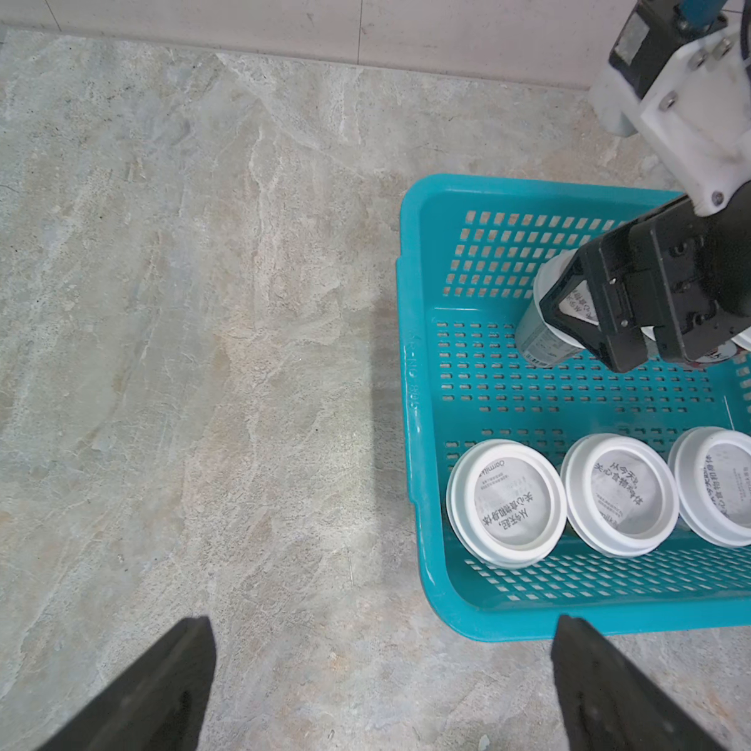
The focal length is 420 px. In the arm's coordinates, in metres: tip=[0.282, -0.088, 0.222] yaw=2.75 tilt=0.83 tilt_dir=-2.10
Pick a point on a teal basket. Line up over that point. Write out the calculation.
Teal basket: pixel (521, 217)
Where the gripper would land: (342, 579)
Offset right in the picture ≈ 0.113 m
Offset up in the picture ≈ 0.221 m
Picture right, in the arm's axes = (cos(yaw), sin(yaw)) = (cos(2.75), sin(2.75)) = (-0.924, 0.382)
Picture up, in the arm's axes = (-sin(yaw), cos(yaw)) = (-0.382, -0.924)
Move = offset right × picture right + offset up × picture up = 0.113 × (-0.924, 0.382) + 0.221 × (-0.382, -0.924) = (-0.189, -0.161) m
Target = tip + move = (0.282, -0.088) + (-0.189, -0.161) = (0.093, -0.249) m
Distance to move = √((-0.189)² + (-0.161)²) = 0.248 m
Lined up already (within 0.02 m)? 0.248 ≥ 0.02, so no
